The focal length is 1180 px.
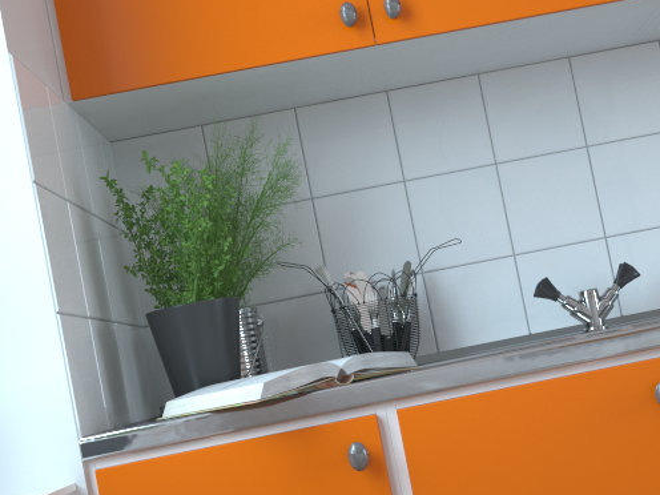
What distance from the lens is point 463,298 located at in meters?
2.32

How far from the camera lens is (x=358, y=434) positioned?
5.37 ft

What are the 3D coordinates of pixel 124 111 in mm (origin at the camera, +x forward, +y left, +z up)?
(2148, 366, 243)

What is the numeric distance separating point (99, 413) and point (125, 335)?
34 centimetres

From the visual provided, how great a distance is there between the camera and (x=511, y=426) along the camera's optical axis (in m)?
1.63

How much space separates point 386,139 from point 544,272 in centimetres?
41

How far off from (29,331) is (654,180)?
128 centimetres

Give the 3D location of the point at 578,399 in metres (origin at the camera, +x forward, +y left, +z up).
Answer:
(1.64, -0.35, -0.21)

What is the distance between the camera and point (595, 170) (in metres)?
2.34

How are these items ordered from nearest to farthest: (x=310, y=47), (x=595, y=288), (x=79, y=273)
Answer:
1. (x=79, y=273)
2. (x=310, y=47)
3. (x=595, y=288)

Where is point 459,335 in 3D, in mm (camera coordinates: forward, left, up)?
(2315, -257, -175)

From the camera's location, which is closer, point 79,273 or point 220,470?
point 220,470

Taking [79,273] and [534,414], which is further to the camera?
[79,273]

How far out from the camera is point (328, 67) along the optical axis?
2101 mm

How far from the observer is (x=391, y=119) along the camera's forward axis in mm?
2364

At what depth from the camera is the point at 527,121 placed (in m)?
2.35

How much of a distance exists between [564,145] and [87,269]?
0.99 metres

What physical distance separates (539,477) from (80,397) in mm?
658

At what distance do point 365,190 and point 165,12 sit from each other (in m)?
0.55

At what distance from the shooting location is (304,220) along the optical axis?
2.34 metres

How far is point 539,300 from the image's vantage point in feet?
7.60

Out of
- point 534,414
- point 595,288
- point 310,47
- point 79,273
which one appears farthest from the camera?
point 595,288

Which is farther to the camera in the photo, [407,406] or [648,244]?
[648,244]
